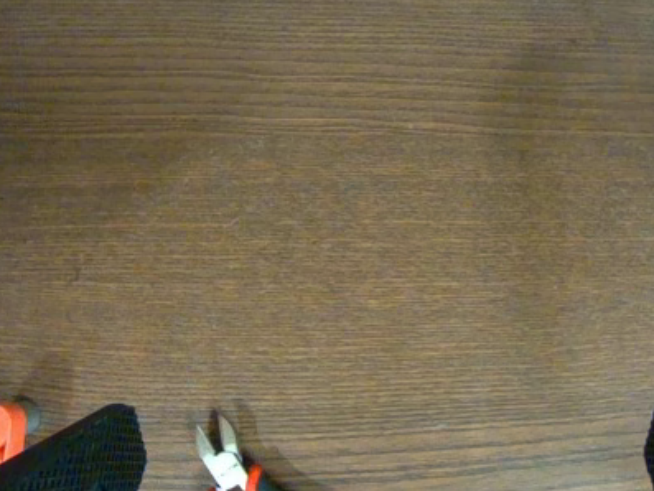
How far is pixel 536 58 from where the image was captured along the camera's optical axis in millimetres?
261

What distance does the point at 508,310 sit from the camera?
0.794ft

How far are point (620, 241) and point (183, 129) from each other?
220 millimetres

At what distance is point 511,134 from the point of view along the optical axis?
0.840 feet

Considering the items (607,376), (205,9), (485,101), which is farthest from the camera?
(205,9)

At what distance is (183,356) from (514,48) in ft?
0.725

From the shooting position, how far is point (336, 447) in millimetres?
240

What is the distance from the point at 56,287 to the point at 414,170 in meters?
0.176

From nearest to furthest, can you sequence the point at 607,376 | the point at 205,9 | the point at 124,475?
the point at 124,475 → the point at 607,376 → the point at 205,9

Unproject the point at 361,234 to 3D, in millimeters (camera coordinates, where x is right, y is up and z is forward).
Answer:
(17, 5, 255)

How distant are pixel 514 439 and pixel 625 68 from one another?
19.3 cm

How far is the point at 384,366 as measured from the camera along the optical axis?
24.4 centimetres

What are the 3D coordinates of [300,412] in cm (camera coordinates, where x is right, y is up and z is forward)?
(-1.1, -7.5, 24.5)

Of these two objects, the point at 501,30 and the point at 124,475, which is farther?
the point at 501,30

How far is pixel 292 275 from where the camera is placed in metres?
0.255

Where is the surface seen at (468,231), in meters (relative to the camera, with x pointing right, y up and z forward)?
(0.068, 0.007, 0.250)

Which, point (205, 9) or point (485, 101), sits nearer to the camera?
point (485, 101)

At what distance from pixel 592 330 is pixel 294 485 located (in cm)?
15.3

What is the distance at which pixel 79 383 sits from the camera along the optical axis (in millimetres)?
257

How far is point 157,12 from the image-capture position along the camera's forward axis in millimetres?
285

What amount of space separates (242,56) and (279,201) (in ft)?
0.256

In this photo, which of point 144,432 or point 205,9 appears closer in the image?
point 144,432

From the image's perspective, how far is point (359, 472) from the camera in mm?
238
